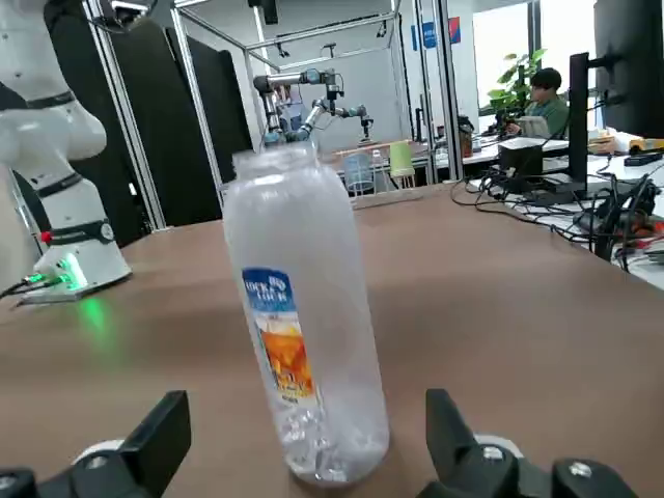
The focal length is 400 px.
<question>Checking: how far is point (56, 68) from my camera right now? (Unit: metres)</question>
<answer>0.855</answer>
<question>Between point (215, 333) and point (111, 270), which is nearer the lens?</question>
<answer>point (215, 333)</answer>
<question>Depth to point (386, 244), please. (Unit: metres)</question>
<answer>0.864</answer>
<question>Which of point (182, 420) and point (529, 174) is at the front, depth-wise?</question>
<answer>point (182, 420)</answer>
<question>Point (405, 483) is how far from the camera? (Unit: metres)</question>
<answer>0.288</answer>
